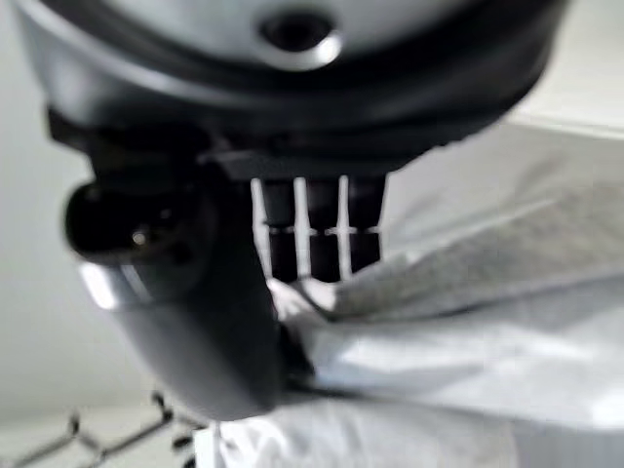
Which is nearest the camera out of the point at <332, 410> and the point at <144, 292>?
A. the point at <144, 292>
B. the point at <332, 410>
A
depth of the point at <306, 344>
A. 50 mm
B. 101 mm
B
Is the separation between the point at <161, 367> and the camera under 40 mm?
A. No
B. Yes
A
